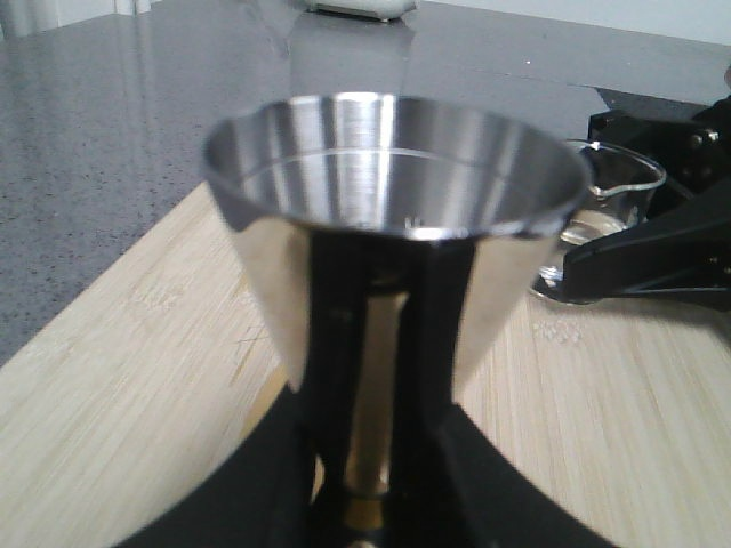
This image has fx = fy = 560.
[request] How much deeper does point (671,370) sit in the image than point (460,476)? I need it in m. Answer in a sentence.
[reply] The gap is 0.142 metres.
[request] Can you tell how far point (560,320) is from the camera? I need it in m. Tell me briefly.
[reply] Depth: 0.239 metres.
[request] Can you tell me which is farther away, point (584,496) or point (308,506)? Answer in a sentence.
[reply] Point (584,496), it's more distant.
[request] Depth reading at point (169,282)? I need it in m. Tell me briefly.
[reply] Estimated at 0.231 metres.
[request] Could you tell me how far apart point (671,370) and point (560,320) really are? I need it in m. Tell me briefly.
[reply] Looks like 0.044 metres.
